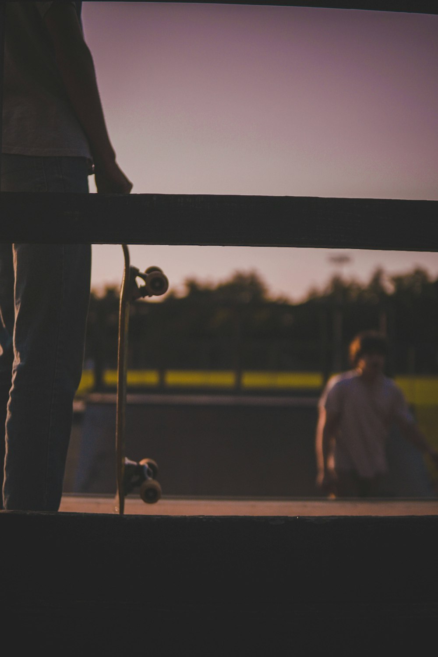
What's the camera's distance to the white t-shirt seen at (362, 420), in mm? 4095 mm
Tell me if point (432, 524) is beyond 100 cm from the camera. Yes
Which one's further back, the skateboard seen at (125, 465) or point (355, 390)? Point (355, 390)
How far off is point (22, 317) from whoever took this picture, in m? 2.173 m
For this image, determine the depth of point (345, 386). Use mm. 4115 mm
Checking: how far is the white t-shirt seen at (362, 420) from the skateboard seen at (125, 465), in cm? 203.6 cm
